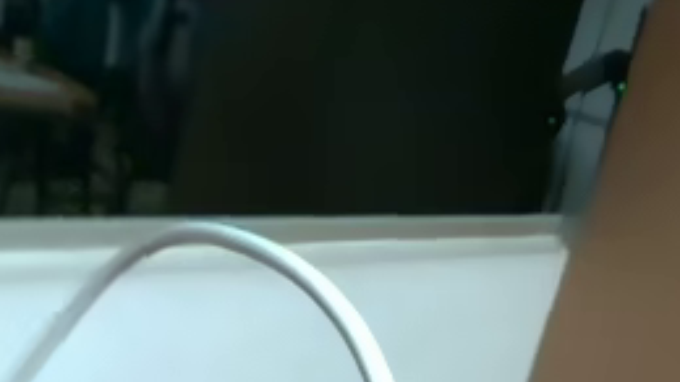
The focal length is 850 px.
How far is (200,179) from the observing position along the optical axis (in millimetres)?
753

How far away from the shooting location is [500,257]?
943 mm

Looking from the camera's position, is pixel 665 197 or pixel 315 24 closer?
pixel 315 24

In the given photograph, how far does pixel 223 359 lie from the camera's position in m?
0.73

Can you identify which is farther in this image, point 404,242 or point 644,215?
point 644,215

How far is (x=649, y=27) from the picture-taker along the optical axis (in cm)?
95.6

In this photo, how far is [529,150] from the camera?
3.470ft

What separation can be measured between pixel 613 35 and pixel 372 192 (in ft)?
1.34

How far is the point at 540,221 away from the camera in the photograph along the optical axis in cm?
101.9

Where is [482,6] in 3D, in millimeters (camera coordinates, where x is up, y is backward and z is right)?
(201, -919, 157)

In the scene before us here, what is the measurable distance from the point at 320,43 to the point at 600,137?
0.43 m

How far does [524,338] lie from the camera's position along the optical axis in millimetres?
1033

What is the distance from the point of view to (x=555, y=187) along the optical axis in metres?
1.08

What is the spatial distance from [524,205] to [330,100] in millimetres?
371

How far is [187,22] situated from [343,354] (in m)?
0.35

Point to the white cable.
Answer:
(221,236)

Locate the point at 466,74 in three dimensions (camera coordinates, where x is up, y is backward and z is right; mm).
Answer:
(129, -937, 142)

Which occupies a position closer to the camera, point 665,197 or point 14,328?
point 14,328
